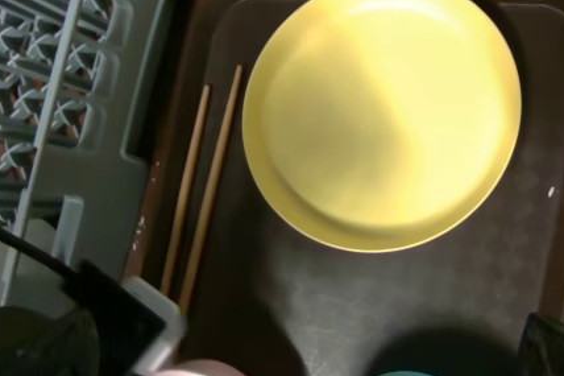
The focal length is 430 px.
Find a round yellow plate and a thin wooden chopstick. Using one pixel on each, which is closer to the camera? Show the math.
Round yellow plate: at (381, 107), depth ~ 29.9 cm
Thin wooden chopstick: at (179, 215), depth ~ 35.3 cm
Comparison: 29.9 < 35.3
Closer: round yellow plate
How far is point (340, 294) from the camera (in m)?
0.304
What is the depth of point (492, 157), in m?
0.272
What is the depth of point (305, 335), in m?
0.312
